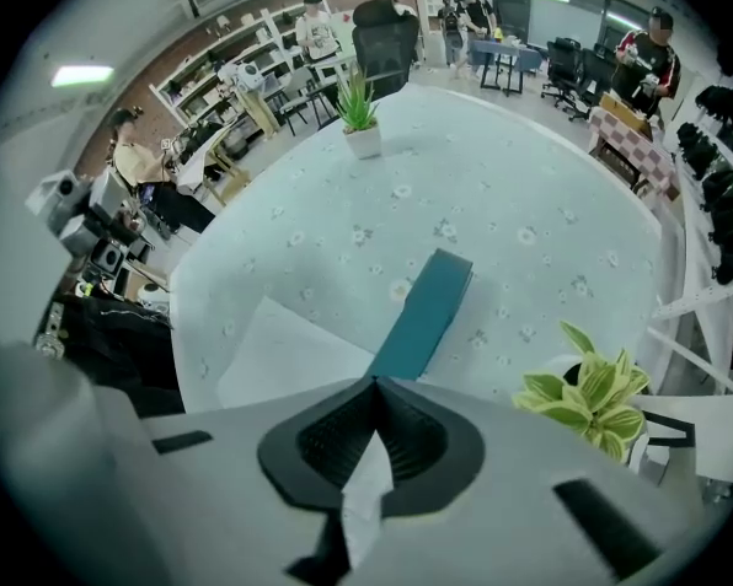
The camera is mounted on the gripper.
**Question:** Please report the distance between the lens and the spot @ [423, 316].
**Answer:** Looks like 10.8 cm.

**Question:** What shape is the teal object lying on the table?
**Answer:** It is a long, narrow rectangular shape.

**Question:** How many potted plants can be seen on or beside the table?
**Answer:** Two plants

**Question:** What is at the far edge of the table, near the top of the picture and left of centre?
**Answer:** A spiky green plant in a white pot

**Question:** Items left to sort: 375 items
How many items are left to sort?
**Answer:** There are 375 items left to sort.

